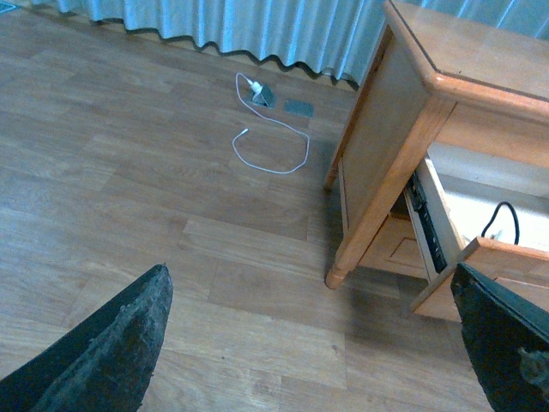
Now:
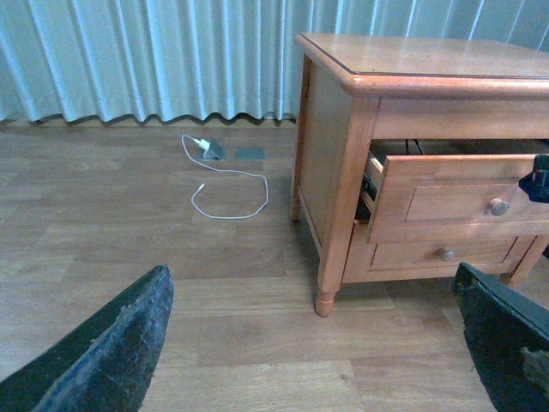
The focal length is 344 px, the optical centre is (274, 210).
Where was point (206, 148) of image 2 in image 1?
[257, 92]
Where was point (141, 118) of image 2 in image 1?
[200, 43]
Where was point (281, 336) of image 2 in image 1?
[288, 296]
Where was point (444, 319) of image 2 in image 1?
[443, 322]
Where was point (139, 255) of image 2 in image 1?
[173, 184]
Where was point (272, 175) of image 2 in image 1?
[316, 136]
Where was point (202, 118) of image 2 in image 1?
[260, 57]
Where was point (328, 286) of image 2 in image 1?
[343, 263]
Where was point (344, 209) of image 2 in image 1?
[382, 200]
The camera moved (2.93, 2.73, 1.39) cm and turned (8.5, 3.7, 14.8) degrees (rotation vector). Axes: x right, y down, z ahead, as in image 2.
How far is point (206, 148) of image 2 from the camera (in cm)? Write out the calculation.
In image 1: (257, 92)
Lens distortion: small
Without the rotation = (257, 92) rotated by (-8.5, -3.7, -14.8) degrees = (214, 156)
Parallax in x = 214 - 206 = 8 px, too small to triangulate
Estimated depth: about 137.8 cm
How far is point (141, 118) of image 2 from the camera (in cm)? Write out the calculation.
In image 1: (200, 43)
Lens distortion: small
Without the rotation = (200, 43) rotated by (-8.5, -3.7, -14.8) degrees = (149, 125)
Parallax in x = 149 - 141 = 8 px, too small to triangulate
Estimated depth: about 159.6 cm
